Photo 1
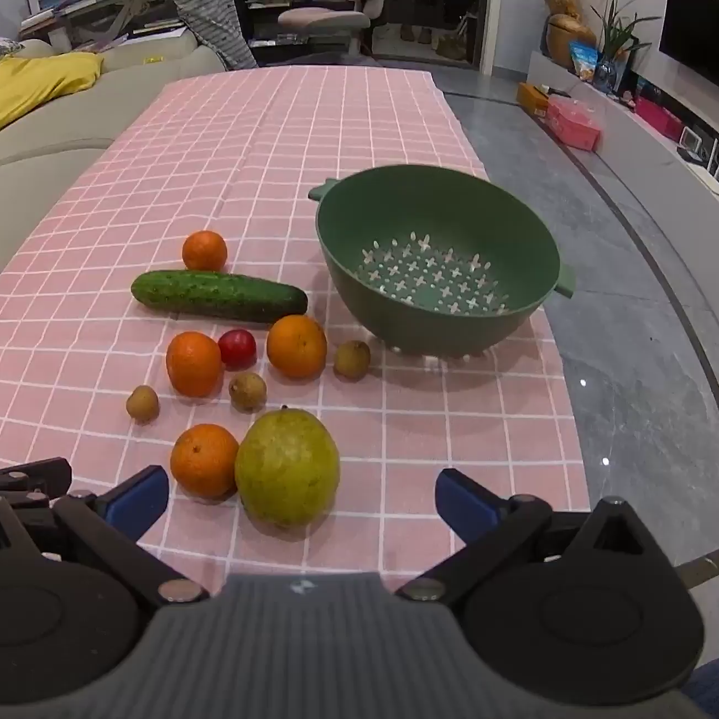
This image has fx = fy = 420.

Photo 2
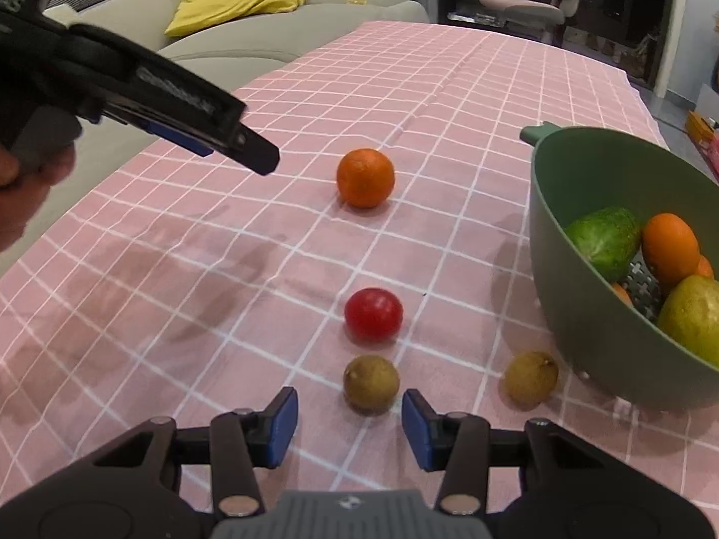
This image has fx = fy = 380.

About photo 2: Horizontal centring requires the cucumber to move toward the left.
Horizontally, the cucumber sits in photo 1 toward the left.
